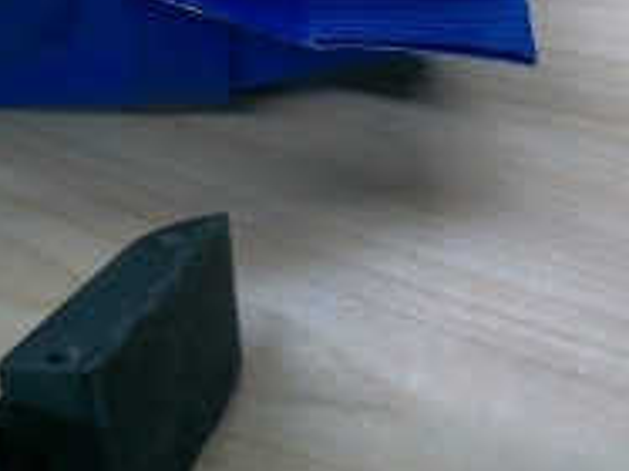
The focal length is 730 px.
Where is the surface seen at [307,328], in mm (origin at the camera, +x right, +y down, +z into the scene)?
(-1, 13, 109)

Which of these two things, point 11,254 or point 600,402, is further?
point 11,254

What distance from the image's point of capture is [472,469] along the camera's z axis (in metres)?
0.096

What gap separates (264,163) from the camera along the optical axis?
0.123m

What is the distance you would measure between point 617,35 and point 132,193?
0.088m

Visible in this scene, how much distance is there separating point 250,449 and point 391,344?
0.077 ft

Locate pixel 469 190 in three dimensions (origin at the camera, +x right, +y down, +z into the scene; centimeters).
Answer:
(2.5, -0.7, 11.5)

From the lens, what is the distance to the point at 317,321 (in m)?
0.109

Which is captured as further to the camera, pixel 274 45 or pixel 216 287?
pixel 274 45

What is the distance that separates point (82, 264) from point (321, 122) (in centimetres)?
4.3

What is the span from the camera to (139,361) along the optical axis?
0.070 meters

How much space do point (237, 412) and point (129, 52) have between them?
0.179 feet

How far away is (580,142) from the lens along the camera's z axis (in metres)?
0.115

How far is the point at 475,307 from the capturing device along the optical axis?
10.6 centimetres

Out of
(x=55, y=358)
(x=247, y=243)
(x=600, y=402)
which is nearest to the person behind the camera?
(x=55, y=358)

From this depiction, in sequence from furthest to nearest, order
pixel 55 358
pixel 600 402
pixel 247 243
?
pixel 247 243 > pixel 600 402 > pixel 55 358

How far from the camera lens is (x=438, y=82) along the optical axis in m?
0.126

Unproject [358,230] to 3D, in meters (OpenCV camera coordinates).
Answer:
(0.007, -0.001, 0.115)

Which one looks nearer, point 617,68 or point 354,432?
point 354,432

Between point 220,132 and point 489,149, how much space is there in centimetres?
4.5

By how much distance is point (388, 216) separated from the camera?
0.377 feet

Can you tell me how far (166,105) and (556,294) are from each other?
73 mm

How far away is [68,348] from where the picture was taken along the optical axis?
0.066 metres
